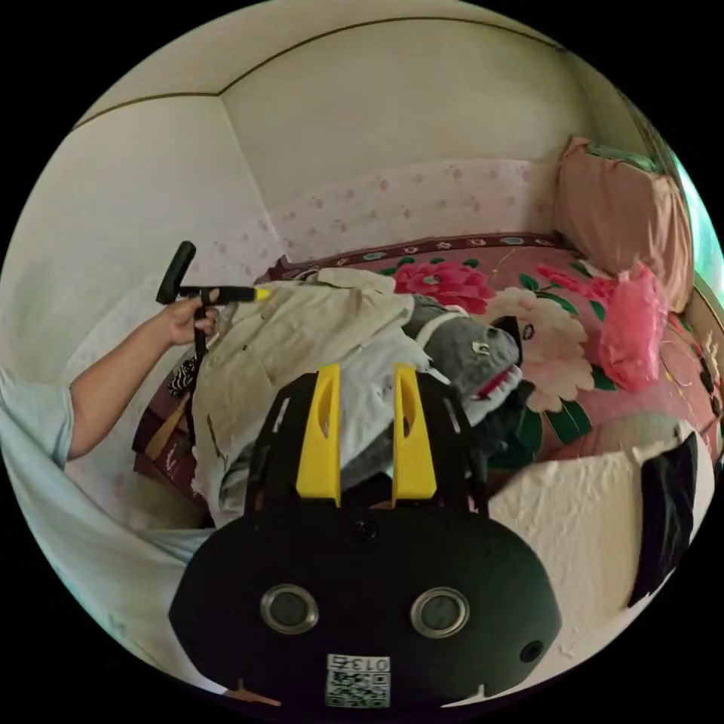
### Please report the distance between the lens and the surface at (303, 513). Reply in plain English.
The surface at (303, 513) is at a depth of 4.7 centimeters.

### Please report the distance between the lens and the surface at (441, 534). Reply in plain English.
The surface at (441, 534) is at a depth of 4.1 centimeters.

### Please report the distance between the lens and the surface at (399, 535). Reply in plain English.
The surface at (399, 535) is at a depth of 4.2 centimeters.

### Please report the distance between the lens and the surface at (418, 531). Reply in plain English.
The surface at (418, 531) is at a depth of 4.3 centimeters.

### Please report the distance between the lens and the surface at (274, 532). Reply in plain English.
The surface at (274, 532) is at a depth of 4.2 centimeters.

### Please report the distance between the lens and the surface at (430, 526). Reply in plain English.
The surface at (430, 526) is at a depth of 4.4 centimeters.

